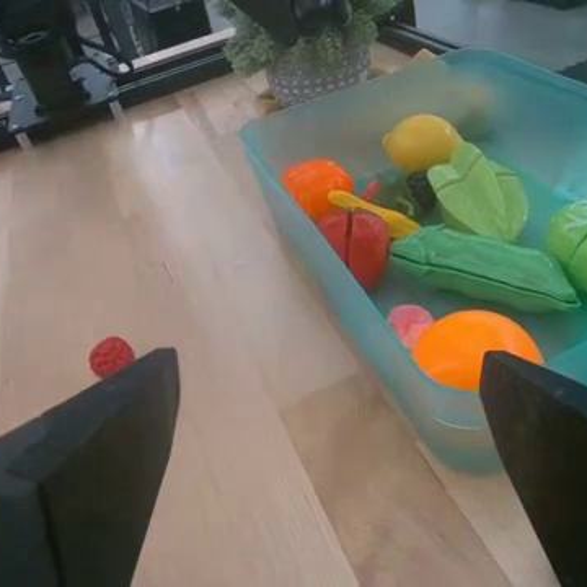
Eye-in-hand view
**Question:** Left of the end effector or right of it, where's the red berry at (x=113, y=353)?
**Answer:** Left.

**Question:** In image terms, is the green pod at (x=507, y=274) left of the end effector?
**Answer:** No.

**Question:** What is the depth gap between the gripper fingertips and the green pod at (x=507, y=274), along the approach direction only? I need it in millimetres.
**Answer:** 152 millimetres.

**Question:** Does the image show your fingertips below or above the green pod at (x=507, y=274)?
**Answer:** Below.

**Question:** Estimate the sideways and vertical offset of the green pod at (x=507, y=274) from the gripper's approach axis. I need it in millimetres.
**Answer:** Right by 99 millimetres and down by 29 millimetres.

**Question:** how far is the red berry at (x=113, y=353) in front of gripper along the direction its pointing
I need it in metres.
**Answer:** 0.160 metres.

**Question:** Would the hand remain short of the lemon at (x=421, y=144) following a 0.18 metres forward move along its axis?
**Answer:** Yes.

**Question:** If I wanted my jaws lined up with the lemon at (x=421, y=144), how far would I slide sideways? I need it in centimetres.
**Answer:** Right by 8.0 centimetres.

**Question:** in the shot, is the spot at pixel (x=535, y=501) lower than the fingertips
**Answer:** Yes.

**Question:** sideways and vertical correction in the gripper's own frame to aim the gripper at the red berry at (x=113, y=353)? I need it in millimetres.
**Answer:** Left by 105 millimetres and down by 77 millimetres.

